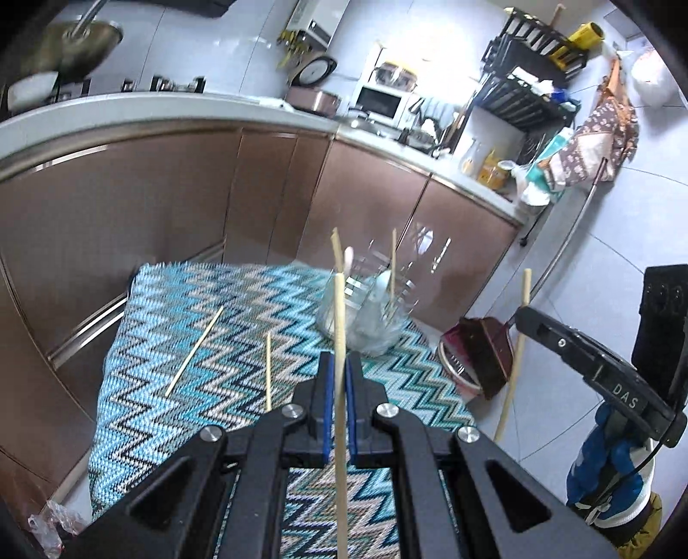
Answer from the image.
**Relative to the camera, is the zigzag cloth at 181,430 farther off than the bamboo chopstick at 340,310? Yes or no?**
yes

